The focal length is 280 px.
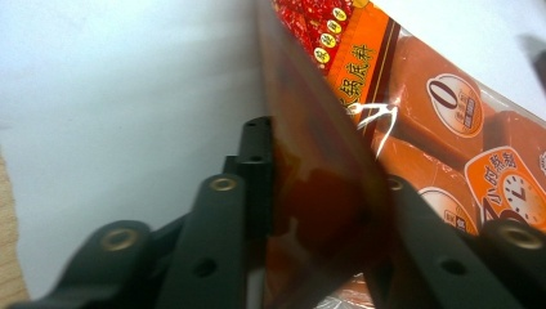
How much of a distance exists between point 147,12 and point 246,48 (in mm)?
41

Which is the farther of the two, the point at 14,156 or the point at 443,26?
the point at 443,26

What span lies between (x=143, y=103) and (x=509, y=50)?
292 mm

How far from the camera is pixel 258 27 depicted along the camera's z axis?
0.120m

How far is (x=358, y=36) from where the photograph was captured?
0.469ft

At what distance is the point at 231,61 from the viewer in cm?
11.9

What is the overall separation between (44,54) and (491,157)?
0.629 feet

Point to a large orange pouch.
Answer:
(335, 193)

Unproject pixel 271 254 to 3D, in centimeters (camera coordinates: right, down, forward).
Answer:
(-0.1, 3.0, 8.4)

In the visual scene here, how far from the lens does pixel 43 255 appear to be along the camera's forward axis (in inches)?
2.96

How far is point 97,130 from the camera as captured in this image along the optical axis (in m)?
0.090

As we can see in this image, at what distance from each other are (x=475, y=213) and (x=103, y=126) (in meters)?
0.149

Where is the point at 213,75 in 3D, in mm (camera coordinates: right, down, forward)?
(-24, -32, 113)

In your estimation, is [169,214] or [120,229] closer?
[120,229]

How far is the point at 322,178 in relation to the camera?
81mm

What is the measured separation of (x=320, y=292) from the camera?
80mm

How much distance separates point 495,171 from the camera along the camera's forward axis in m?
0.134

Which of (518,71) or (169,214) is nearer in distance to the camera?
(169,214)
